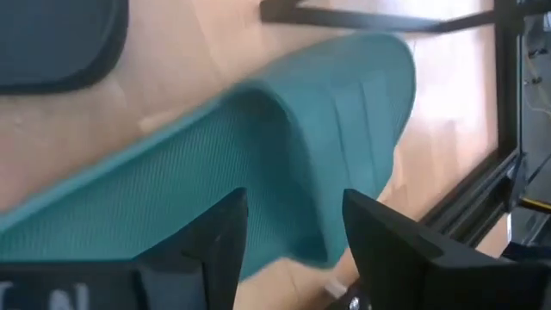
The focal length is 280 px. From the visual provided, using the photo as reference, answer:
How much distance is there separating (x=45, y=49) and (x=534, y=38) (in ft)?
11.314

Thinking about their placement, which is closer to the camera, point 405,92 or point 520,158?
point 405,92

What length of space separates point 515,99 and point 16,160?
1.493ft

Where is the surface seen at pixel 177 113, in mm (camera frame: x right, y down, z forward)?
(-50, -21, 145)

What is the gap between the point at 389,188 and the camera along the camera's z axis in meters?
0.251

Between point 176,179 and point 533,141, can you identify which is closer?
point 176,179

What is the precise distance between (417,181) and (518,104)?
0.185 metres

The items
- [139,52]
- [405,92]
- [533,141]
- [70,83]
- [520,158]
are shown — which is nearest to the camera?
[70,83]

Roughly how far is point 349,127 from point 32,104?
0.455ft

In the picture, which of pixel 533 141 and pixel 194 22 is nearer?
pixel 194 22

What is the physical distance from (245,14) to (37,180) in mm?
129

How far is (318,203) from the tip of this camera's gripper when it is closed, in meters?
0.027

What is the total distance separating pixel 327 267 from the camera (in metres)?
0.146

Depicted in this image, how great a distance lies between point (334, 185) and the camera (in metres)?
0.136

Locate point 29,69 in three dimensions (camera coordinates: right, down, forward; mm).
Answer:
(-77, -27, 87)

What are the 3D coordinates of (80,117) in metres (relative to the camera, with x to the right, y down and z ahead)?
(-0.086, -0.016, 0.123)

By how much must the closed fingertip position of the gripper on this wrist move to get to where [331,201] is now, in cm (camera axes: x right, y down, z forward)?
(1.7, 0.4, 2.7)

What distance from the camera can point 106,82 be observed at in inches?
4.96

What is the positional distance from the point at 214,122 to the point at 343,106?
6.2 cm

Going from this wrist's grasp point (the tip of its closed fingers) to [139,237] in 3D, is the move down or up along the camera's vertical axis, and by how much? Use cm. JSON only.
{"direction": "down", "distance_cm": 2.0}

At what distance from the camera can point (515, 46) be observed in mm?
310

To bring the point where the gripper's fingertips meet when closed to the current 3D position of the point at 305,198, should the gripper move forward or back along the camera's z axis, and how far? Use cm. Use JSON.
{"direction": "forward", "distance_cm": 2.9}

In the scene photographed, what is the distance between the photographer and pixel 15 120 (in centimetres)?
11.2

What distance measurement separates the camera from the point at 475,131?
32.5cm

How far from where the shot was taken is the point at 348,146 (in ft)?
0.457

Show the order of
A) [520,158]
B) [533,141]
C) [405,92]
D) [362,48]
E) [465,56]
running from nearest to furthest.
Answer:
[362,48] → [405,92] → [465,56] → [520,158] → [533,141]

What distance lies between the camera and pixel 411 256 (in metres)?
0.065
